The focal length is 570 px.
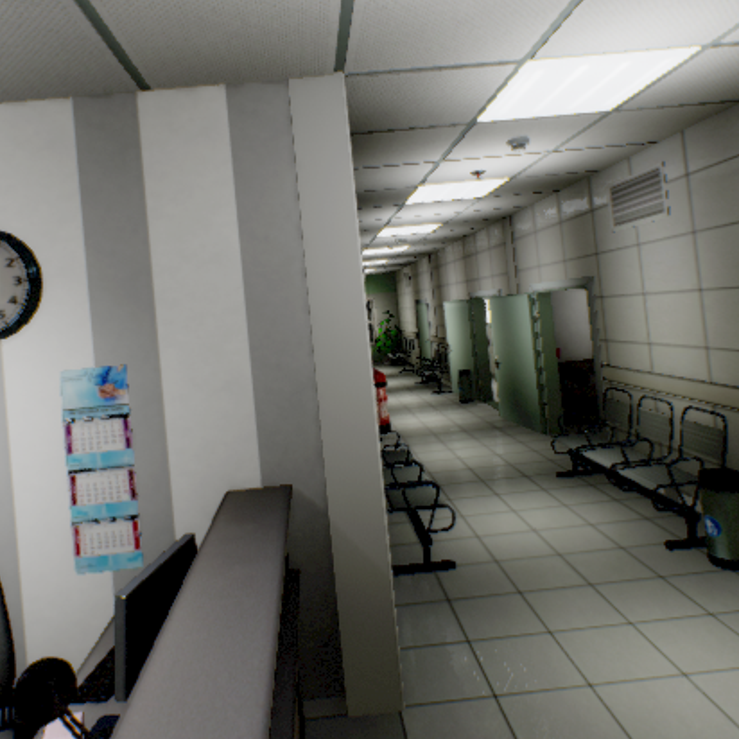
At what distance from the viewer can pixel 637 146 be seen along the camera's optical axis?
5192 millimetres

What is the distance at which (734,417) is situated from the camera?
488cm

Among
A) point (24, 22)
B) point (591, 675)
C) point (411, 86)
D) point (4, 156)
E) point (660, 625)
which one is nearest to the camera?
point (24, 22)

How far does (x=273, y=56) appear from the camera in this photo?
2529 mm

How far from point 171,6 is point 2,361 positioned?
1948mm

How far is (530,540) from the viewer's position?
5140 millimetres

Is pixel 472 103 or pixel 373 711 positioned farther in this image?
pixel 472 103

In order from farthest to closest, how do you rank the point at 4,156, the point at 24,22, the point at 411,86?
the point at 411,86
the point at 4,156
the point at 24,22

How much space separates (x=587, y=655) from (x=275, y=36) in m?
3.66

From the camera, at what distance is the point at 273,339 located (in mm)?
2965

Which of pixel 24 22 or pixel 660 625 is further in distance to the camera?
pixel 660 625

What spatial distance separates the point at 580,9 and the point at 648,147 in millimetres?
3344

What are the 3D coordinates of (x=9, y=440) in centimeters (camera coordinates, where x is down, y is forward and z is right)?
(36, 287, -185)

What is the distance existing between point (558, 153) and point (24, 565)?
5055 mm

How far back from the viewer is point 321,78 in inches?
111

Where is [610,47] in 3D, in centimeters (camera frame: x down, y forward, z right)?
(-168, 291, 125)

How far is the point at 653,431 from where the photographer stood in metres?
5.77

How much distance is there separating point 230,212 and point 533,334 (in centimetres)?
642

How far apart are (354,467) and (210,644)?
1.50 meters

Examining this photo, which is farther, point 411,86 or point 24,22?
point 411,86

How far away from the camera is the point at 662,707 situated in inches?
123

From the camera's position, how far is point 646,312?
5811mm

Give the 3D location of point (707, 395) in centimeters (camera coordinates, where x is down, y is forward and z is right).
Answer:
(18, 507, 278)
